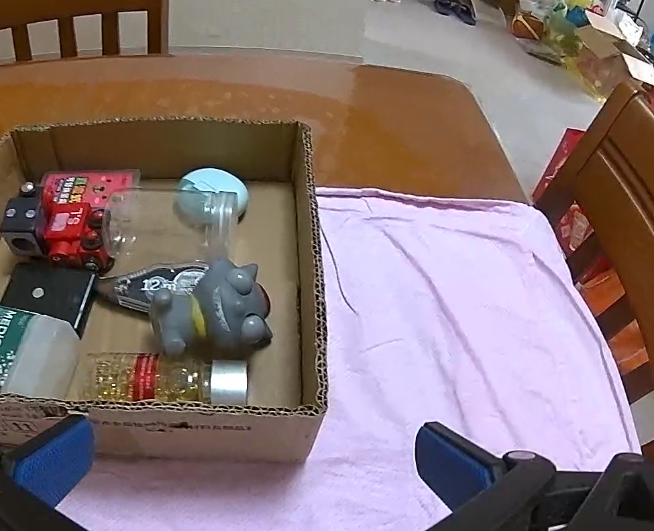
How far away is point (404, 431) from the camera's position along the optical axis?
1.001ft

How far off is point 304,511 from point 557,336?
0.243 metres

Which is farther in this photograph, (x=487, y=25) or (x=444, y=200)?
(x=487, y=25)

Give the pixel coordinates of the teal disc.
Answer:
[200, 196]

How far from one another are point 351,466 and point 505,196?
32.2 centimetres

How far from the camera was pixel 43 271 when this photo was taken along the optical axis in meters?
0.306

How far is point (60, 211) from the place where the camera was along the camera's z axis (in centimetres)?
32.6

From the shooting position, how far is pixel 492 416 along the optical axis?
1.045ft

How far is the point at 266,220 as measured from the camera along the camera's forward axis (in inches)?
15.34

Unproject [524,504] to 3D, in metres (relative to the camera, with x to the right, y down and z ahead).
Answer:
(0.034, 0.039, 0.072)

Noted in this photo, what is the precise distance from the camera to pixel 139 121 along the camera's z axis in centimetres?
36.3

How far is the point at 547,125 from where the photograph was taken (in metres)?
2.189

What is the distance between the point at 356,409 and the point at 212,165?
0.230 metres

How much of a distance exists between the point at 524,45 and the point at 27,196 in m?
3.276

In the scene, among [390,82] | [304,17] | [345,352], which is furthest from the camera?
[304,17]

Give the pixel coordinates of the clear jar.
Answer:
[166,229]

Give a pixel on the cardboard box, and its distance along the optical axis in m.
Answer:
(139, 438), 0.235 m

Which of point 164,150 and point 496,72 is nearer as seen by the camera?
point 164,150

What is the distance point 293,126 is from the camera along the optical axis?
38.5 cm

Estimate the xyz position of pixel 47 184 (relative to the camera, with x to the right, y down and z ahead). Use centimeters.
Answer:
(-23.0, -7.3, 36.7)
